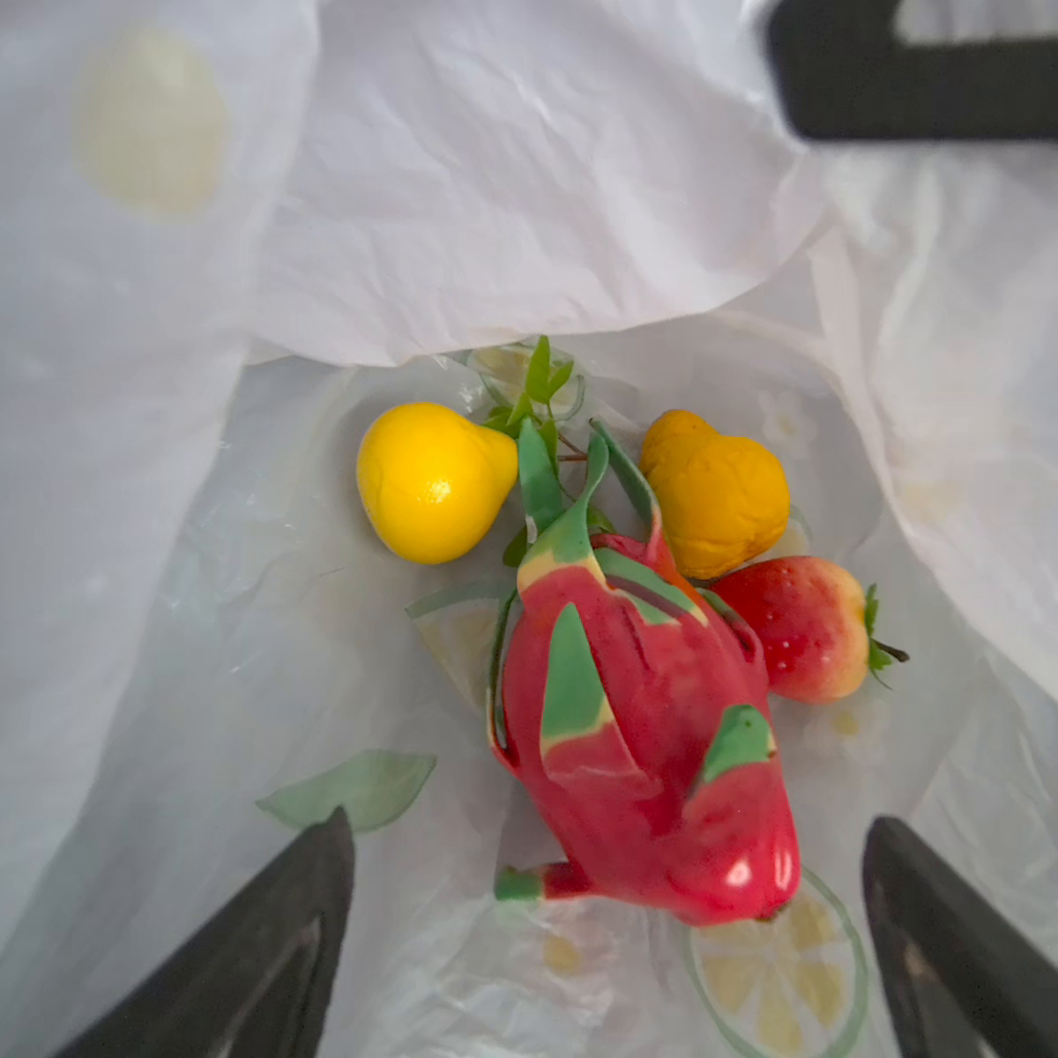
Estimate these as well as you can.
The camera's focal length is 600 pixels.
After mirroring the image top-to-bottom, which would appear higher, the smooth yellow lemon or the glossy pink-red dragon fruit located at 640,733?

the glossy pink-red dragon fruit

To stack the seeded strawberry located at 801,627 on top of the smooth yellow lemon, which way across the picture must the seeded strawberry located at 801,627 be moved, left or right?

left

If image x increased to the left instead, would the x of the glossy pink-red dragon fruit located at 640,733 minus the x of the smooth yellow lemon be positive or negative?

negative

Counting objects from the left edge of the photo, would the seeded strawberry located at 801,627 be counted before the glossy pink-red dragon fruit located at 640,733?

no

Suppose a laser rangefinder on the camera measures both. Which reflection returns sooner, the glossy pink-red dragon fruit located at 640,733 or the seeded strawberry located at 801,627?

the glossy pink-red dragon fruit

